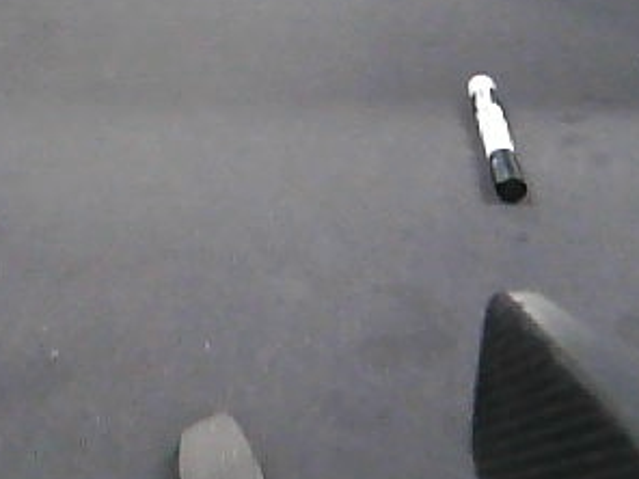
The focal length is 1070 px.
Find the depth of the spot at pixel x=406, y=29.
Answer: roughly 84.5 centimeters
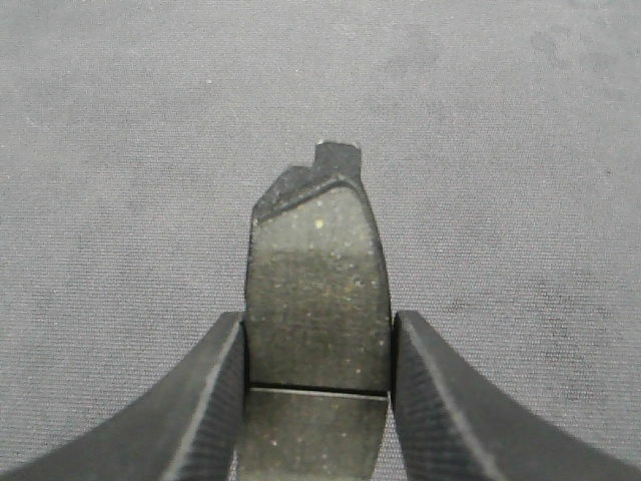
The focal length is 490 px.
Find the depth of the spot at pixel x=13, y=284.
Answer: roughly 32.2 centimeters
